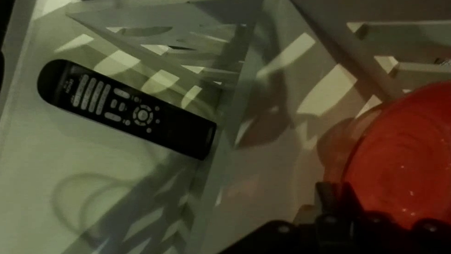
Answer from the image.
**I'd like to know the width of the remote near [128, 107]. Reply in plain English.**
The span of the remote near [128, 107] from edge to edge is 5.2 cm.

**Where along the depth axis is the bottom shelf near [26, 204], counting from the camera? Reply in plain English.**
Seen from the camera, the bottom shelf near [26, 204] lies at a depth of 38.0 cm.

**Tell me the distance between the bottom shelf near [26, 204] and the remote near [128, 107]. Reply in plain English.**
The real-world distance between the bottom shelf near [26, 204] and the remote near [128, 107] is approximately 15.6 cm.

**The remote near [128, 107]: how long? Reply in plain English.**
Judging from the image, the remote near [128, 107] is about 23.2 cm long.

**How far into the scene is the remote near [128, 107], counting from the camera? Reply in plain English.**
The depth of the remote near [128, 107] is 40.6 cm.

